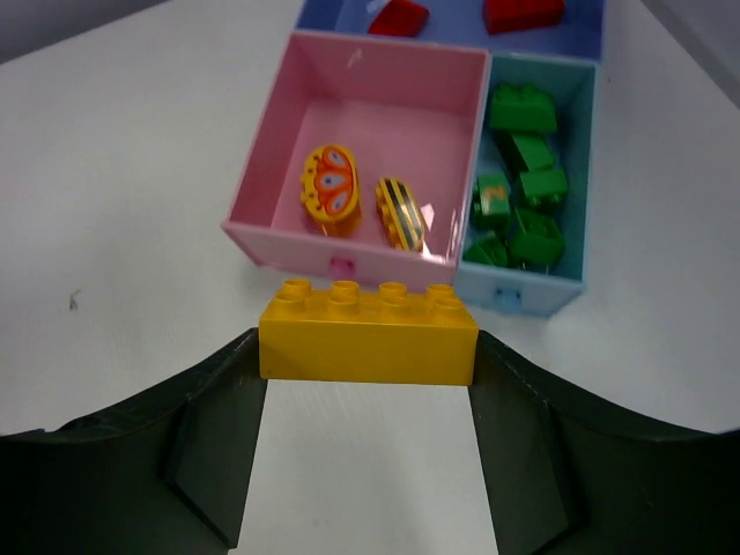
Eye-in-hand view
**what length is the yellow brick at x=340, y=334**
Roughly 6.2 centimeters.

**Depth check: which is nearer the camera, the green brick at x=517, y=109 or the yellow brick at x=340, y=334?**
The yellow brick.

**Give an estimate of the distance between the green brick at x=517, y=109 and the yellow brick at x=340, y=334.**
Roughly 26.4 centimeters.

